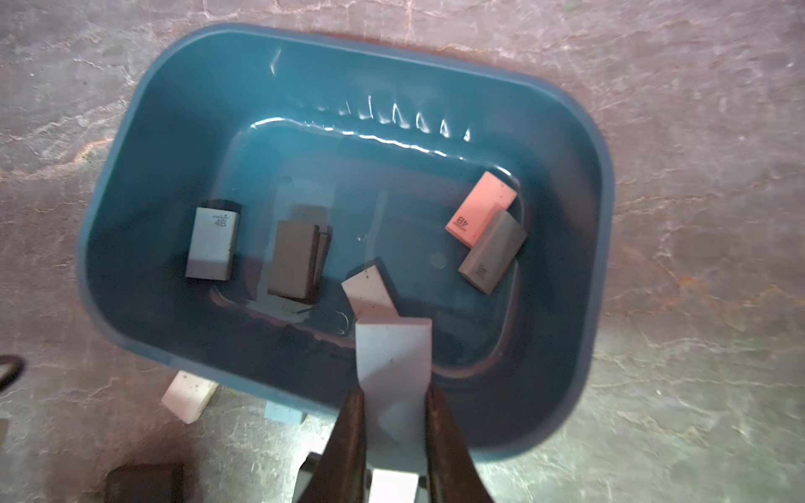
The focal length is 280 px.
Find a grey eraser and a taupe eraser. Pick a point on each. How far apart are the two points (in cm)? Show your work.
Grey eraser: pixel (212, 243), depth ≈ 18.9 cm
Taupe eraser: pixel (492, 252), depth ≈ 17.1 cm
Offset in the image plane ≈ 18.2 cm
Depth offset = 18.9 - 17.1 = 1.8 cm
Total distance = √(offset in the image plane² + depth offset²) = √(18.2² + 1.8²) = 18.3 cm
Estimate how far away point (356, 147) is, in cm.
20.3
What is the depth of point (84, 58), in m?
0.24
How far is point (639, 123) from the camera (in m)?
0.20
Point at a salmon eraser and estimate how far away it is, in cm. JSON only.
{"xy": [479, 207], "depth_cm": 18.2}
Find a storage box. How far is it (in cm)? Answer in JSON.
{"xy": [131, 143], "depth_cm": 15.0}
